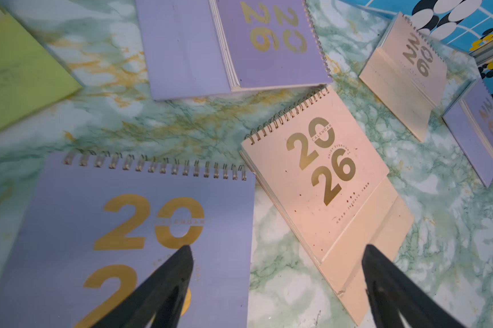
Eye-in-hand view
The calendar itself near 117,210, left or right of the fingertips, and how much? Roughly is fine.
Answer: 12cm to the left
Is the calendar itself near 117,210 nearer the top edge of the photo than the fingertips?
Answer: yes
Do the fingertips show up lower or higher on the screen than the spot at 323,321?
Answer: higher
